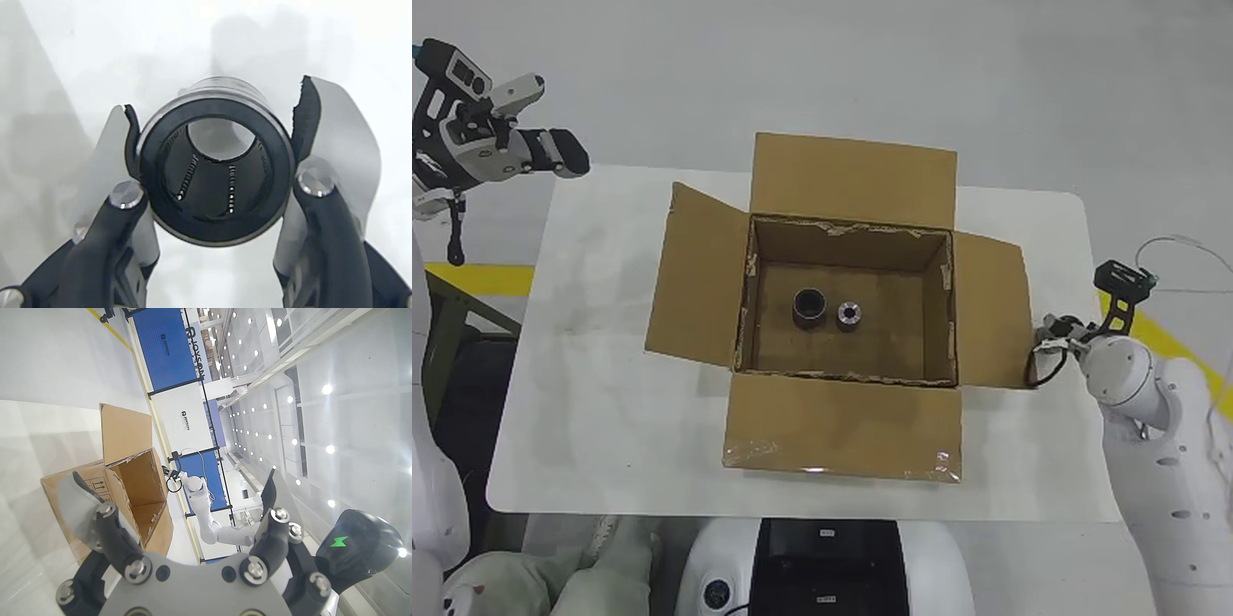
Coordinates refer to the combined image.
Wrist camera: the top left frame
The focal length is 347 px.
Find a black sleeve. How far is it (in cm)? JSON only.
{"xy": [213, 180], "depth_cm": 12.5}
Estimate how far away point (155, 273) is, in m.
0.208
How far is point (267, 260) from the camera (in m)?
0.199
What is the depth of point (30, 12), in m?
0.187
